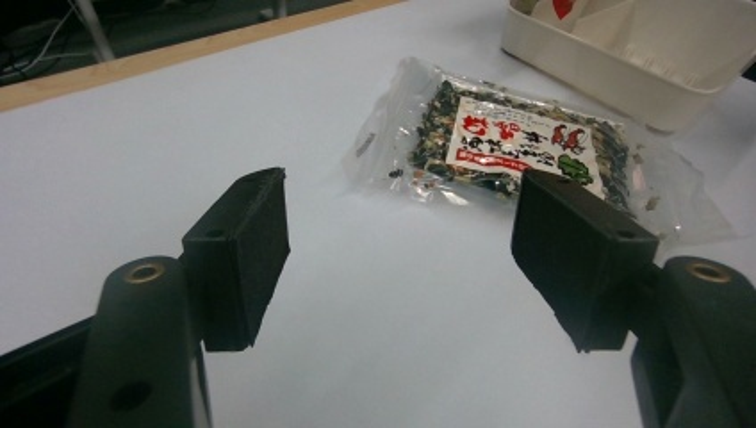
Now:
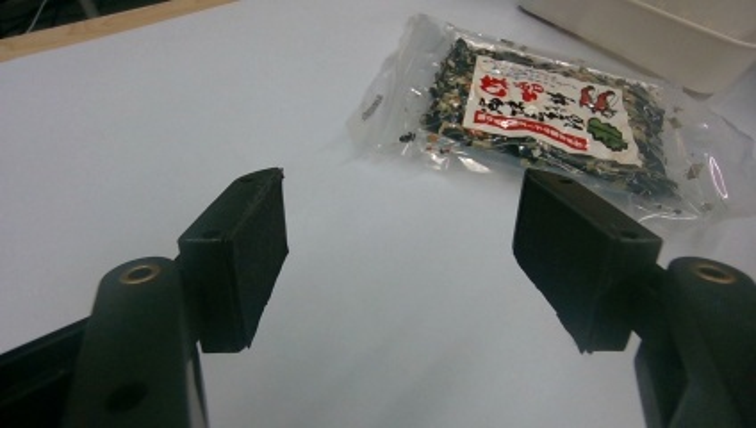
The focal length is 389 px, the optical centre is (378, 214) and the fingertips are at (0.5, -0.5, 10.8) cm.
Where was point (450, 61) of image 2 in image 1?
[436, 102]
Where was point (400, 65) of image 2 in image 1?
[391, 105]
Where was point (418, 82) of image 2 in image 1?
[406, 122]
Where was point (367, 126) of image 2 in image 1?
[360, 162]
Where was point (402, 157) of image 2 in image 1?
[391, 191]
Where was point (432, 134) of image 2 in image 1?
[418, 170]
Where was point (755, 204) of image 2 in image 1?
[701, 234]
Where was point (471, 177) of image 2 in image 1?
[453, 209]
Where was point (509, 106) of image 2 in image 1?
[487, 144]
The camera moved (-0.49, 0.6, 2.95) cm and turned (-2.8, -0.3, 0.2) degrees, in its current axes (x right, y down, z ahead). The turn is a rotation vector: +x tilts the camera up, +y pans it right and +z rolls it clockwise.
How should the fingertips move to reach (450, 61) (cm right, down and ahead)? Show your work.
In image 1: (436, 102)
Lens distortion: small
Without the rotation = (436, 102) rotated by (2.8, 0.3, -0.2) degrees = (439, 81)
Parallax in y = 81 - 61 = 20 px
Pixels from centre = 81 - 214 = -133 px
Depth = (focal length × move down - pixels from centre × move ahead) / parallax = (389 × 0.6 - (-133) × 2.95) / 20 = (233.4 - (-392.35)) / 20 = 625.75 / 20 = 31.3 cm
Right of the camera = (x - centre x) × depth / focal length = (450 - 378) × 31.3 / 389 = 5.8 cm
Down from the camera = (y - centre y) × depth / focal length = (61 - 214) × 31.3 / 389 = -12.3 cm
From the fingertips = (right, down, depth) - fingertips = (5.8, -12.3, 31.3) - (0.5, -0.5, 10.8) = (5.3, -11.8, 20.5) cm
Between the fingers? no
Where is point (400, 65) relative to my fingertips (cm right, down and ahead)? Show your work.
In image 1: (391, 105)
Lens distortion: small
Without the rotation = (391, 105) rotated by (2.8, 0.3, -0.2) degrees = (393, 84)
Parallax in y = 84 - 65 = 19 px
Pixels from centre = 84 - 214 = -130 px
Depth = (focal length × move down - pixels from centre × move ahead) / parallax = (389 × 0.6 - (-130) × 2.95) / 19 = (233.4 - (-383.5)) / 19 = 616.9 / 19 = 32.5 cm
Right of the camera ≈ 1.9 cm
Down from the camera ≈ -12.6 cm
From the fingertips = (right, down, depth) - fingertips = (1.9, -12.6, 32.5) - (0.5, -0.5, 10.8) = (1.4, -12.1, 21.7) cm
Between the fingers? no
